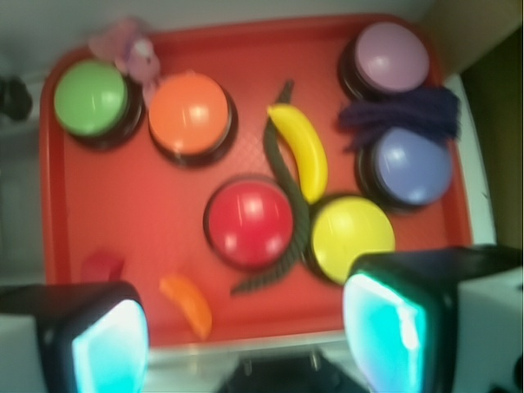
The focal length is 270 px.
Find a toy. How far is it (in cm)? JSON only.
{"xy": [123, 45], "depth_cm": 23.3}
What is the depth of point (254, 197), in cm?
22.8
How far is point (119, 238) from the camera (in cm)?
25.9
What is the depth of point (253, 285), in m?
0.25
